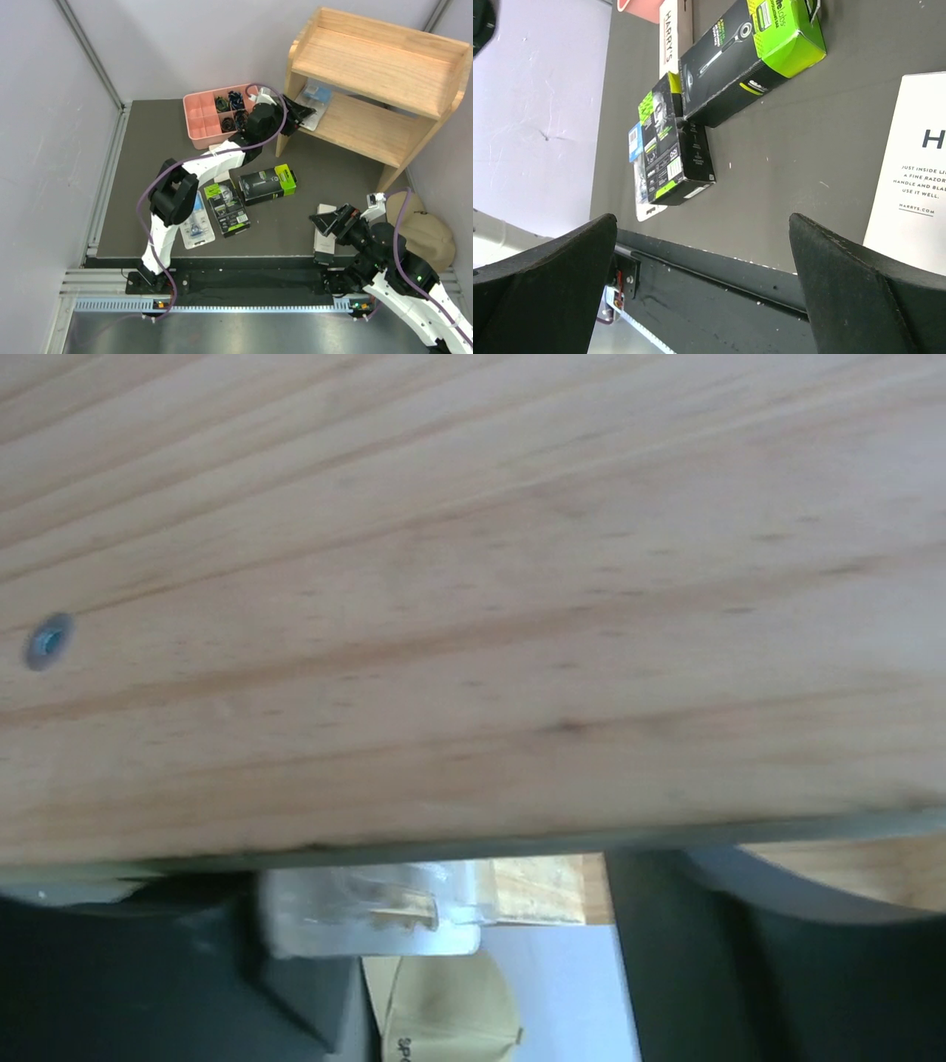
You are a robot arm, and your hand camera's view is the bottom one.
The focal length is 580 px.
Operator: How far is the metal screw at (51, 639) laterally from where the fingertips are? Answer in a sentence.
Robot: With respect to the gripper tips, the lateral displacement of the metal screw at (51, 639) is 6.7 centimeters to the left.
